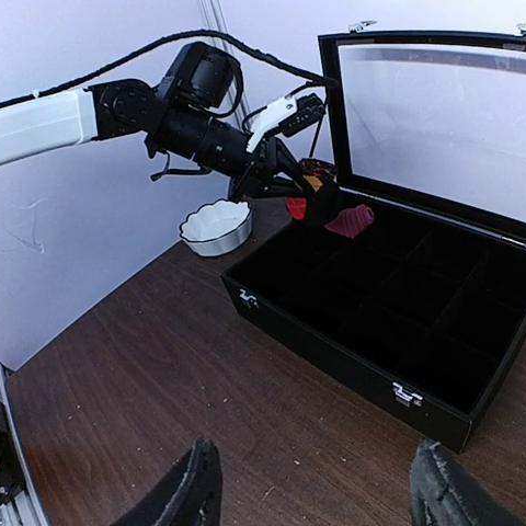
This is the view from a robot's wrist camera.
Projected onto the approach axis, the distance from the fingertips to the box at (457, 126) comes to 0.397 m.
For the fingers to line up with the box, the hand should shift 0.187 m right.
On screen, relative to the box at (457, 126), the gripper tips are lower.
